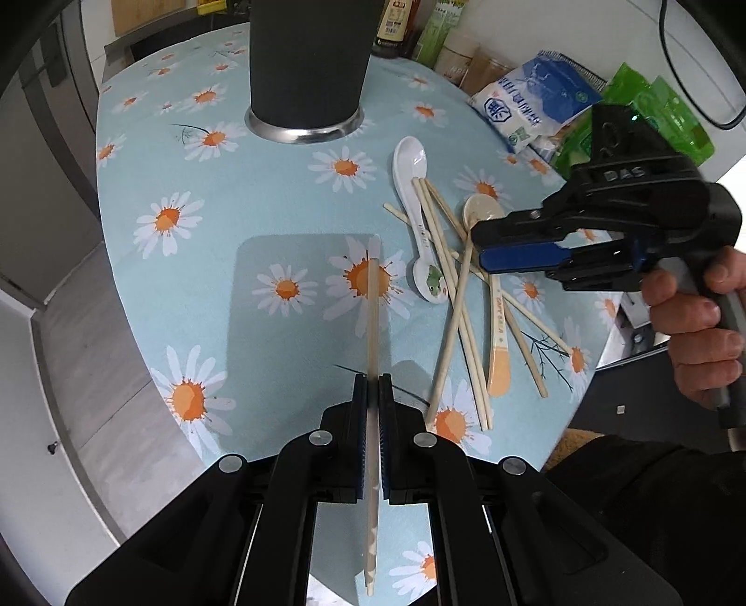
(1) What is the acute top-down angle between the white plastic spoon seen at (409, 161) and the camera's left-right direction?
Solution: 87°
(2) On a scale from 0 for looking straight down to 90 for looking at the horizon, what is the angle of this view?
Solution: 24°
